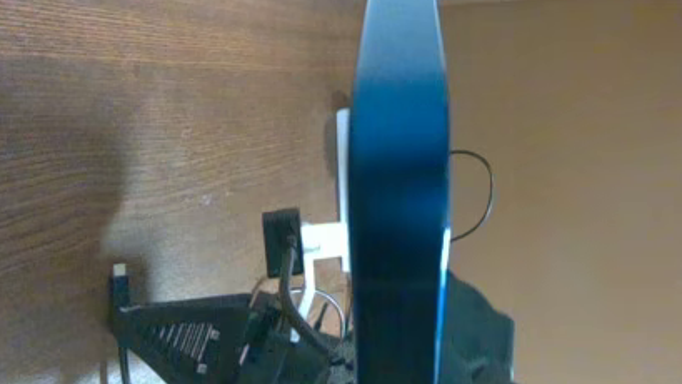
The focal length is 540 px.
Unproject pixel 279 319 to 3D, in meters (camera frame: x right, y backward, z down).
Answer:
(-0.036, -0.342, 0.078)

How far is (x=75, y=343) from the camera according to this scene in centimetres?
33.4

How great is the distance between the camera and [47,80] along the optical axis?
312 mm

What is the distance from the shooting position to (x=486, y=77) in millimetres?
970

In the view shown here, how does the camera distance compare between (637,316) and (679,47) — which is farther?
(637,316)

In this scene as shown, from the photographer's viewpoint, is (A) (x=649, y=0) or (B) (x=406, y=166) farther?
(A) (x=649, y=0)

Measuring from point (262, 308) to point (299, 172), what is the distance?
259mm

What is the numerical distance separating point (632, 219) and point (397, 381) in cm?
96.1

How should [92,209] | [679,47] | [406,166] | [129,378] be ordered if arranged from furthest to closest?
1. [679,47]
2. [129,378]
3. [92,209]
4. [406,166]

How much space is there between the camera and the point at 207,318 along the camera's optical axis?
334 millimetres

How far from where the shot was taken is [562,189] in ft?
3.055

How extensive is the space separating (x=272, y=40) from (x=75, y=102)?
0.776ft

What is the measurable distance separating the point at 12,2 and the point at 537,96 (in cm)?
82.8

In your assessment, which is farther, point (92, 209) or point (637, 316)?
point (637, 316)

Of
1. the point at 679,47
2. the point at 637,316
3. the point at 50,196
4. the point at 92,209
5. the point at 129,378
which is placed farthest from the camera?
the point at 637,316

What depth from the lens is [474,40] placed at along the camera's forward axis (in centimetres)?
97.5

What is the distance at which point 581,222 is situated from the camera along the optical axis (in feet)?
3.033

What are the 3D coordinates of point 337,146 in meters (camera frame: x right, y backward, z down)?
(-0.002, -0.674, -0.057)

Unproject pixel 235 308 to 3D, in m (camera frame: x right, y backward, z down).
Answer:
(-0.061, -0.333, 0.068)

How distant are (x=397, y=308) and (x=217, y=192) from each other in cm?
40.6

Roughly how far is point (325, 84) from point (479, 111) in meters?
0.437

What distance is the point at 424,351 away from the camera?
0.215 ft

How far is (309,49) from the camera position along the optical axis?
23.58 inches
